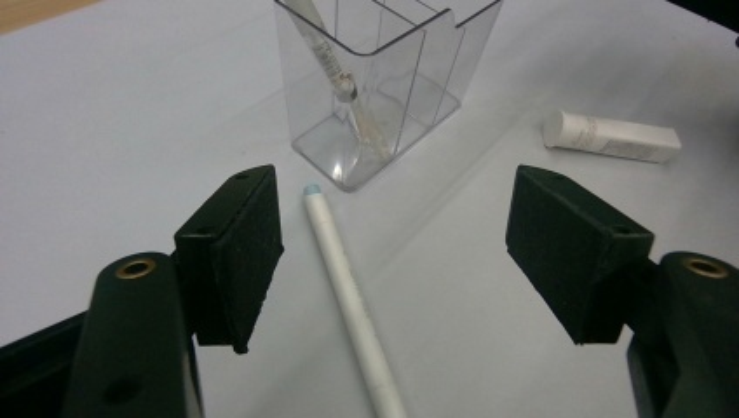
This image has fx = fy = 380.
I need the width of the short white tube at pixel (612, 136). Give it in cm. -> around 2.6 cm
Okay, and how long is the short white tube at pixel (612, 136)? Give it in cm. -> around 9.4 cm
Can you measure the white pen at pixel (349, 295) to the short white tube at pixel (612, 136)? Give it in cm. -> around 21.3 cm
